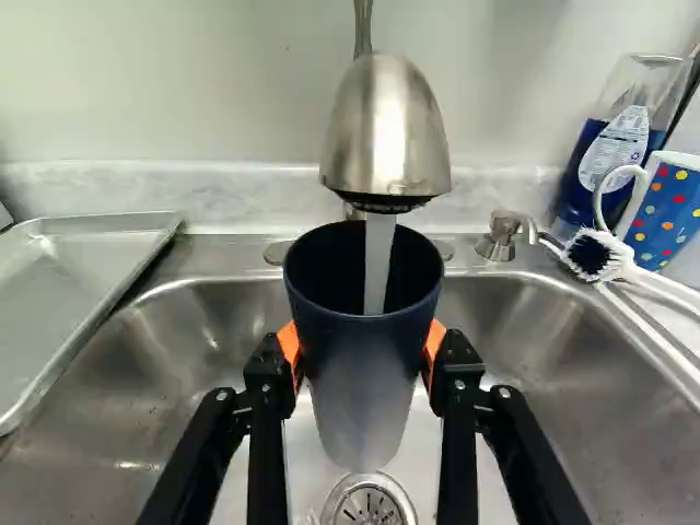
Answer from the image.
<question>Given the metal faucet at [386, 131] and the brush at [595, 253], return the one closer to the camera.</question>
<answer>metal faucet</answer>
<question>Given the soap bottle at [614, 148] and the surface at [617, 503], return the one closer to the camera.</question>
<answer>surface at [617, 503]</answer>
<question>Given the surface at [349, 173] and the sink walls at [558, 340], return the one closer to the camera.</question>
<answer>surface at [349, 173]</answer>
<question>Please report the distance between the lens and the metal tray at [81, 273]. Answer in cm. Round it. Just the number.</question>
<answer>31</answer>
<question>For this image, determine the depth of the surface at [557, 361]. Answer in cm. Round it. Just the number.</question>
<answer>34</answer>
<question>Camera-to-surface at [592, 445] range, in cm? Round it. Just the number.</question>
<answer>30</answer>
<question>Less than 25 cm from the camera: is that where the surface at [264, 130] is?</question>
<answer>no</answer>
